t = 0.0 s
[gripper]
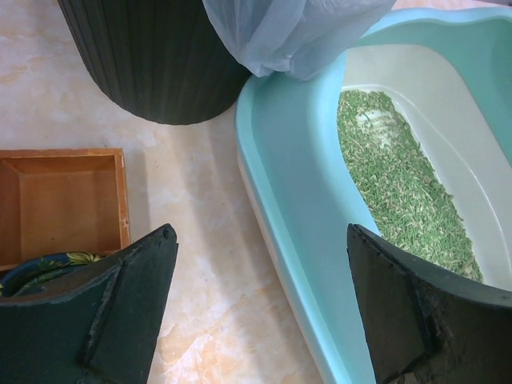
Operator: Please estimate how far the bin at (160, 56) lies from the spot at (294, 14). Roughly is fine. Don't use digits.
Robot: Twelve centimetres.
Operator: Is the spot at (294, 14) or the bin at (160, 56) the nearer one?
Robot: The spot at (294, 14).
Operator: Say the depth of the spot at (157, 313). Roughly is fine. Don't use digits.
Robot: Twelve centimetres.
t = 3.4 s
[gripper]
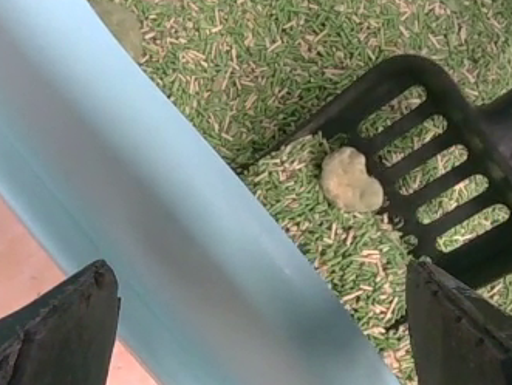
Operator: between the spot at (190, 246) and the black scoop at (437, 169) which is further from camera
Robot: The black scoop at (437, 169).
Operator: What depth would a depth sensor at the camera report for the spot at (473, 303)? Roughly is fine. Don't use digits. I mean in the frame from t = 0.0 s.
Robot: Six centimetres.
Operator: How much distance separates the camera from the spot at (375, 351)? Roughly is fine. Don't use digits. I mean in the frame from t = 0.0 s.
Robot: Eleven centimetres.
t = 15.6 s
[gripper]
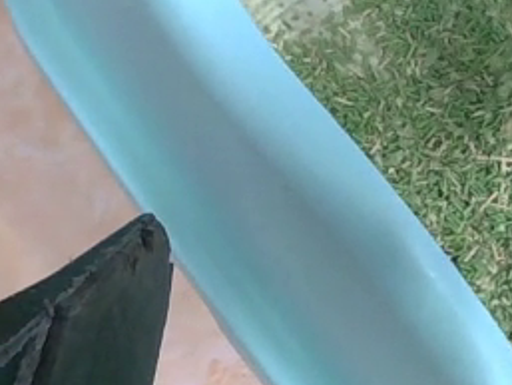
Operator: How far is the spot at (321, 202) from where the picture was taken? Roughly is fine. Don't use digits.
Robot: Nineteen centimetres.
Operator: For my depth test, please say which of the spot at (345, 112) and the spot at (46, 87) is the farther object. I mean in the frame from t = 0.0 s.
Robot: The spot at (345, 112).
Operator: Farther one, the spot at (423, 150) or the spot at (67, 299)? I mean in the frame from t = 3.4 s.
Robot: The spot at (423, 150).
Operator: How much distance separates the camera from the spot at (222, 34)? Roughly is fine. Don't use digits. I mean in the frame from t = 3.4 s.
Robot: Thirty centimetres.
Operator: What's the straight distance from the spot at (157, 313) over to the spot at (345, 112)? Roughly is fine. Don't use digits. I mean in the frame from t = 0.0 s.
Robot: Thirty-seven centimetres.
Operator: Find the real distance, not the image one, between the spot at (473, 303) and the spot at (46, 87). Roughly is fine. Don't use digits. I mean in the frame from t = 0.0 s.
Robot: Thirty-seven centimetres.
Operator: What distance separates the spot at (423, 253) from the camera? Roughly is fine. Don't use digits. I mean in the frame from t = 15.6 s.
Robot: Eighteen centimetres.
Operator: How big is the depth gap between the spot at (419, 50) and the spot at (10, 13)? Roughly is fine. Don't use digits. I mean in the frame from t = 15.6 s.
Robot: Ten centimetres.
